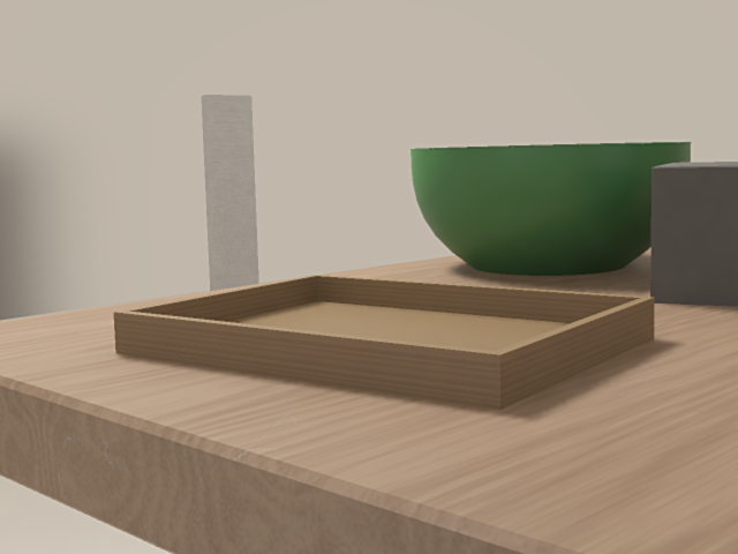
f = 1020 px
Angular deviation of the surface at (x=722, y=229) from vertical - 0 deg
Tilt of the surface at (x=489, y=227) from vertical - 31 deg
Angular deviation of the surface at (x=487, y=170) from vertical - 4 deg
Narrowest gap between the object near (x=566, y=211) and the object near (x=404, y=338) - 0.09 meters
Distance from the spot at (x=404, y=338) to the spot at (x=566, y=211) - 0.15 meters
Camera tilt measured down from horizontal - 7 deg
